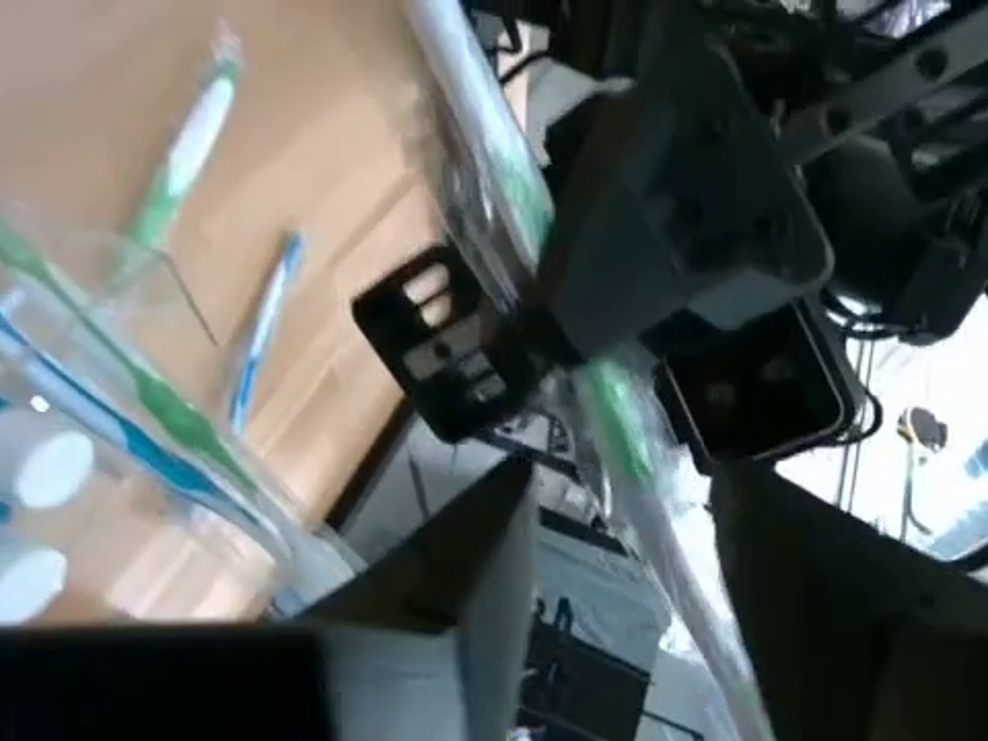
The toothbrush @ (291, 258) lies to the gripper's left.
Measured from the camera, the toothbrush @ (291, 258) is 40 cm away.
